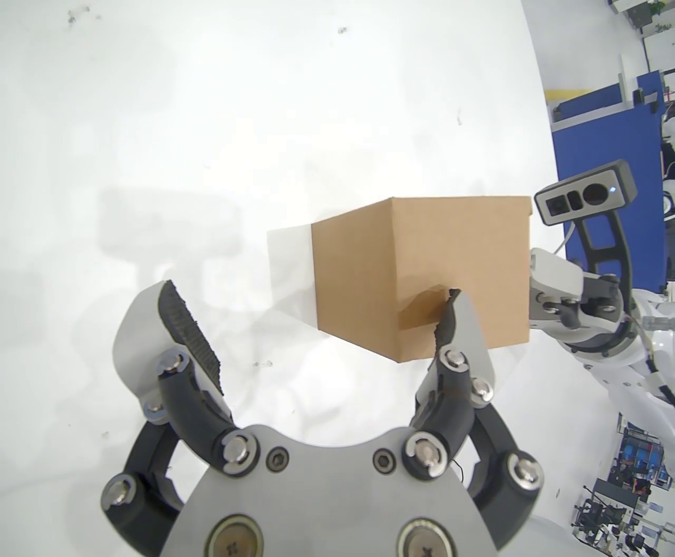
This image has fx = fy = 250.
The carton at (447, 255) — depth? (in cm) about 12.1 cm
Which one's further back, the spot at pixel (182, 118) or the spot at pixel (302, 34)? the spot at pixel (302, 34)
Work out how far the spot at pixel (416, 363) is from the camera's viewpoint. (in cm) about 25.5 cm
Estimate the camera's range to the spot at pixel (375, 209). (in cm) about 12.7 cm
